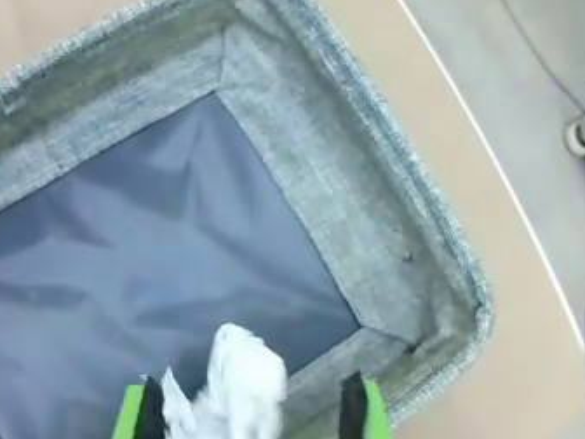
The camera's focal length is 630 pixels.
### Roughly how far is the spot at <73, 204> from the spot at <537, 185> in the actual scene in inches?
52.4

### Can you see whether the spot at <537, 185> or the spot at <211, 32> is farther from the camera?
spot at <537, 185>

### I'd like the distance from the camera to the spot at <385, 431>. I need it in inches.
4.8

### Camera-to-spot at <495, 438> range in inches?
14.7

